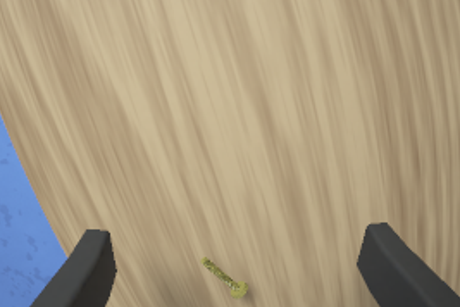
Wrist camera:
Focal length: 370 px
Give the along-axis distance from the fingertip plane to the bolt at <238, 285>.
23 millimeters.
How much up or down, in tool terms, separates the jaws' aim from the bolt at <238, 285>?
Down by 40 millimeters.
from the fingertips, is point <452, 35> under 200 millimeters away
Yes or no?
Yes.
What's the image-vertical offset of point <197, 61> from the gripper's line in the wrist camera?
Up by 66 millimeters.
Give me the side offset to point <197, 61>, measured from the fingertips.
Left by 17 millimeters.
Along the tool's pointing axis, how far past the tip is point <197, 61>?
36 millimeters.
